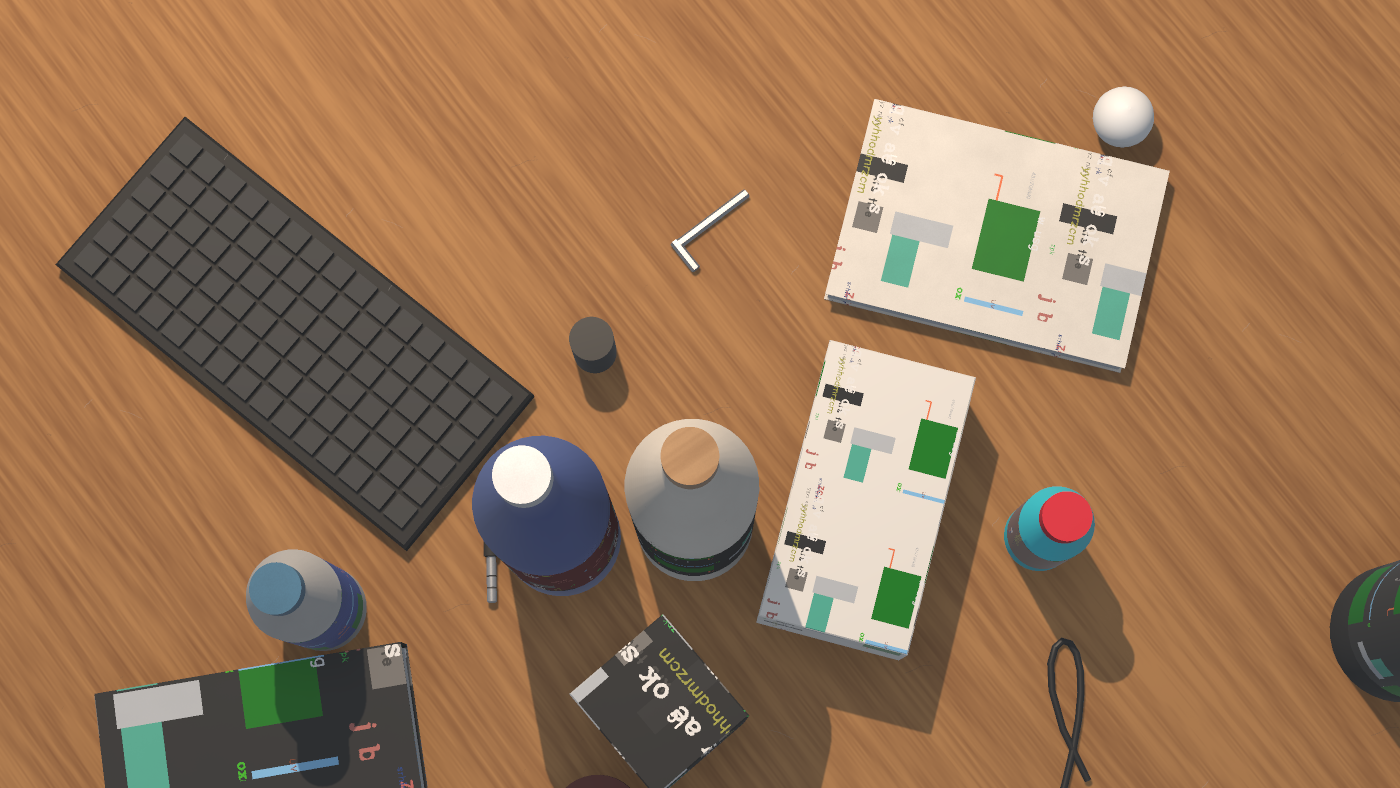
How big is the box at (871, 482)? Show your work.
Physical size: about 18.2 cm
Endpoints: (831, 641), (903, 359)
Apparent size = sqrt((903 - 831)^2 + (641 - 359)^2) = 291 px
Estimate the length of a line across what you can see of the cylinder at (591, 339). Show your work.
Physical size: about 3.8 cm
Endpoints: (586, 317), (599, 372)
Apparent size = sqrt((599 - 586)^2 + (372 - 317)^2) = 57 px
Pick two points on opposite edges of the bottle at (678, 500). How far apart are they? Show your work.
Physical size: about 7.3 cm
Endpoints: (626, 500), (757, 500)
Apparent size = 757 - 626 = 131 px
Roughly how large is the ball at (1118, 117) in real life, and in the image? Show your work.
Physical size: about 3.9 cm
Endpoints: (1093, 117), (1153, 117)
Apparent size = 1153 - 1093 = 60 px
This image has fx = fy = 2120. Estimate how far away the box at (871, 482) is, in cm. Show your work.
Depth = focal length * physical size / apparent size = 2120 * 18.2 / 291 = 132.6 cm
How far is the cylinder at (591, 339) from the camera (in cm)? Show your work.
Depth = focal length * physical size / apparent size = 2120 * 3.8 / 57 = 141.3 cm
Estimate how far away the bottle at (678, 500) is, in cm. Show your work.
Depth = focal length * physical size / apparent size = 2120 * 7.3 / 131 = 118.1 cm
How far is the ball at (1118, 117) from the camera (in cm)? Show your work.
Depth = focal length * physical size / apparent size = 2120 * 3.9 / 60 = 137.8 cm
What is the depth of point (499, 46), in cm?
143.3
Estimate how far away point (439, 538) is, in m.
1.376
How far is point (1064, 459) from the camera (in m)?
1.383
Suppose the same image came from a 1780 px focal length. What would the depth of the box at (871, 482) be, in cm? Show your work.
Depth = focal length * physical size / apparent size = 1780 * 18.2 / 291 = 111.3 cm
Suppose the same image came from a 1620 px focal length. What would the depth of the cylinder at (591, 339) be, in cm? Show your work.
Depth = focal length * physical size / apparent size = 1620 * 3.8 / 57 = 108.0 cm
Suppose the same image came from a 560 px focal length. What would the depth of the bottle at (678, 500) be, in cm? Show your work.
Depth = focal length * physical size / apparent size = 560 * 7.3 / 131 = 31.2 cm
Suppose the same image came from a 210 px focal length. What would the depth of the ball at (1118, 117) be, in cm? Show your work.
Depth = focal length * physical size / apparent size = 210 * 3.9 / 60 = 13.7 cm
